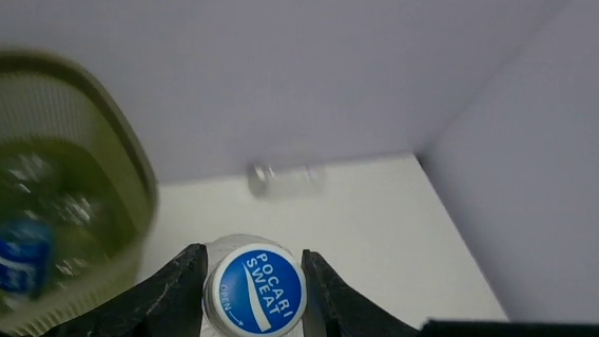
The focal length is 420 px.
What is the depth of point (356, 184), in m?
0.82
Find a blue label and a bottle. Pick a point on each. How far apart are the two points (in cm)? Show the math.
Blue label: at (261, 284), depth ≈ 11.9 cm
Bottle: at (29, 179), depth ≈ 44.3 cm
Gap across the image ≈ 26.4 cm
Depth gap = 44.3 − 11.9 = 32.4 cm
Straight-line distance = √(gap across the image² + depth gap²) = √(26.4² + 32.4²) = 41.8 cm
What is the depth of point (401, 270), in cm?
74.1
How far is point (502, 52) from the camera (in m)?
0.68
